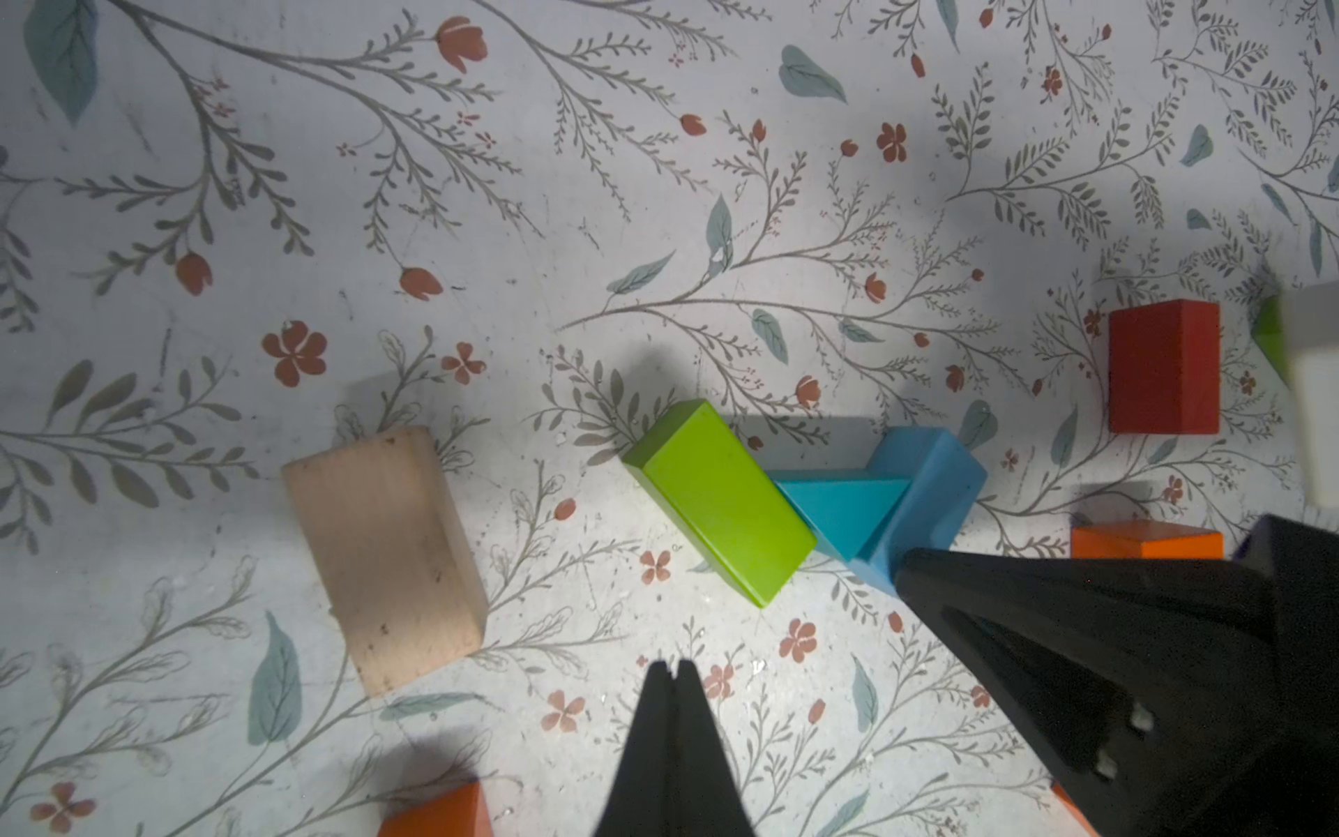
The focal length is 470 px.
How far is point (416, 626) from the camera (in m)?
0.119
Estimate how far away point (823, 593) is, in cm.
18.9
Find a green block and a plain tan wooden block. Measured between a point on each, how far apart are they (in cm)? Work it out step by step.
Green block: pixel (690, 463), depth ≈ 14.2 cm
Plain tan wooden block: pixel (379, 518), depth ≈ 11.7 cm
Gap across the image ≈ 8.0 cm
Depth gap = 14.2 − 11.7 = 2.5 cm
Total distance = √(gap across the image² + depth gap²) = √(8.0² + 2.5²) = 8.4 cm
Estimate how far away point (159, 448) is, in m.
0.125
